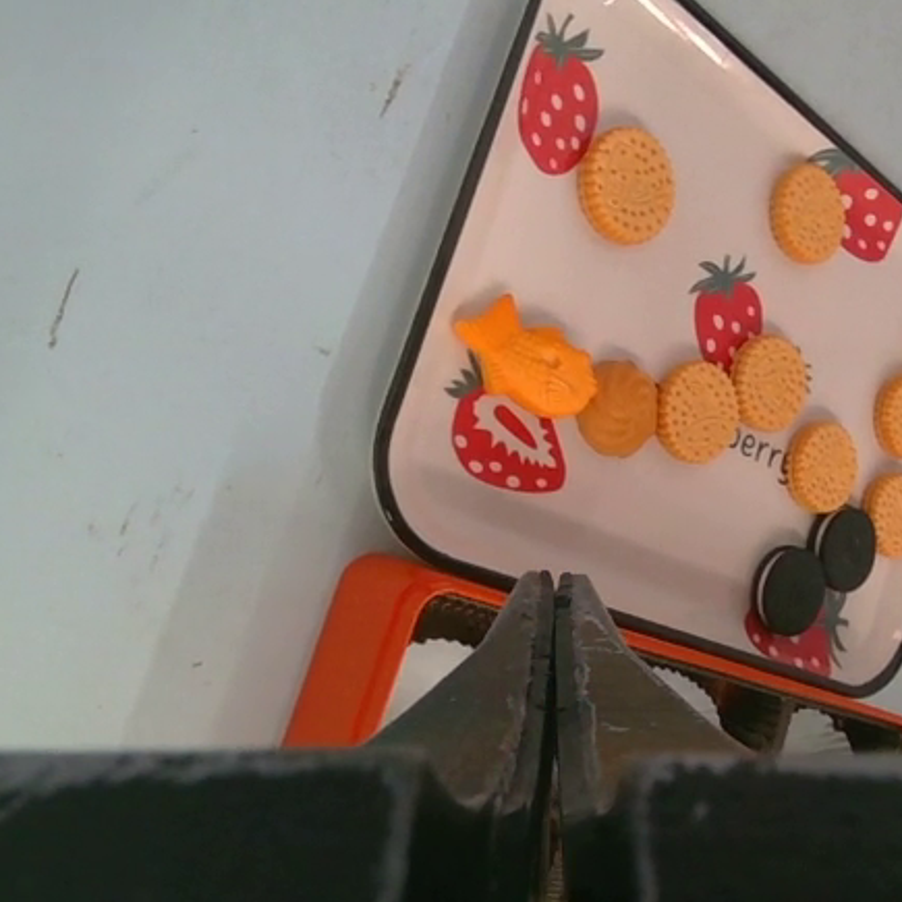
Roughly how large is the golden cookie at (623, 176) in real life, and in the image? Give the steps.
Real span ~ 4.7 cm
Edges: (612, 129), (640, 242)
Apparent span = sqrt((640 - 612)**2 + (242 - 129)**2) = 116 px
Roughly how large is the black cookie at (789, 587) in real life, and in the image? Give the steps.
Real span ~ 4.6 cm
Edges: (782, 635), (796, 547)
Apparent span = sqrt((796 - 782)**2 + (635 - 547)**2) = 89 px
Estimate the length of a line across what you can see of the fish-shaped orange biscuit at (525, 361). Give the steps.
Real span ~ 6.0 cm
Edges: (463, 320), (587, 403)
Apparent span = sqrt((587 - 463)**2 + (403 - 320)**2) = 149 px
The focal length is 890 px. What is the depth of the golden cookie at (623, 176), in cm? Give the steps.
Distance = focal length * real span / apparent span = 890 * 4.7 / 116 = 36.1 cm
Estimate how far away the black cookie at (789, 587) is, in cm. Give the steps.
Distance = focal length * real span / apparent span = 890 * 4.6 / 89 = 46.0 cm
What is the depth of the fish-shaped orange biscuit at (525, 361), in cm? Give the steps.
Distance = focal length * real span / apparent span = 890 * 6.0 / 149 = 35.8 cm
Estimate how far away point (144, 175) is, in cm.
28.1
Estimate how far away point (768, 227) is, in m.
0.440
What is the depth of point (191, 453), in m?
0.297
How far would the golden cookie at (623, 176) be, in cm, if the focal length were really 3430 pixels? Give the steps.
Distance = focal length * real span / apparent span = 3430 * 4.7 / 116 = 139.0 cm
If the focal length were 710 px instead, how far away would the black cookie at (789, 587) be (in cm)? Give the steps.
Distance = focal length * real span / apparent span = 710 * 4.6 / 89 = 36.7 cm
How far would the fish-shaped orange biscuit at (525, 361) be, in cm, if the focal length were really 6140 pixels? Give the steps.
Distance = focal length * real span / apparent span = 6140 * 6.0 / 149 = 247.2 cm
